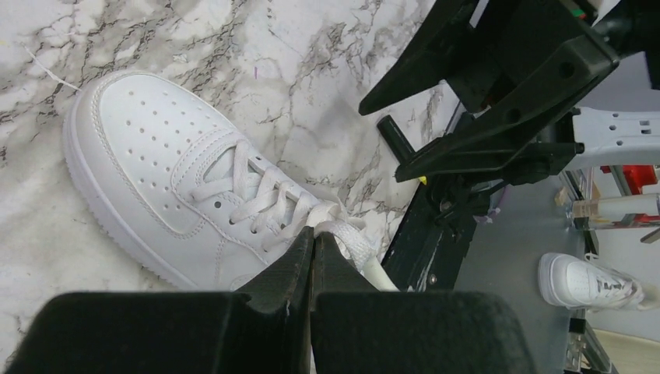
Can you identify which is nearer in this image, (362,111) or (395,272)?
(362,111)

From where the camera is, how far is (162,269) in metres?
0.214

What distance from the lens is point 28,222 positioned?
19.4 centimetres

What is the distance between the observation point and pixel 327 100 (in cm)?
35.9

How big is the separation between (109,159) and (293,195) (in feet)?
0.345

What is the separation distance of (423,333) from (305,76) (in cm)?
34.1

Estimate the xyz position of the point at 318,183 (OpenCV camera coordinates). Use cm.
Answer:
(-1.4, -0.7, 33.4)

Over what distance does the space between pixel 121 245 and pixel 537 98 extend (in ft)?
0.849

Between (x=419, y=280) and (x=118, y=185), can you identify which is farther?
(x=419, y=280)

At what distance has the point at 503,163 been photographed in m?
0.236

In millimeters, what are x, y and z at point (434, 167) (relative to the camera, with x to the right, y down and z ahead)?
(69, -16, 229)

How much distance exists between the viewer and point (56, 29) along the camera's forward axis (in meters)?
0.217

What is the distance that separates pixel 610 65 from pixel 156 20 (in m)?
0.294

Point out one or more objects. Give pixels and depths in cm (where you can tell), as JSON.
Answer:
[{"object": "white lace", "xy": [354, 243]}, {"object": "shoe", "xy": [148, 156], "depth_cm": 19.0}]

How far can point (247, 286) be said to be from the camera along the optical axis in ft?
0.274

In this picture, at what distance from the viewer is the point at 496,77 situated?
8.77 inches

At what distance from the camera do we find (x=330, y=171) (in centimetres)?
34.7

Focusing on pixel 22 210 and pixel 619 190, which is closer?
pixel 22 210
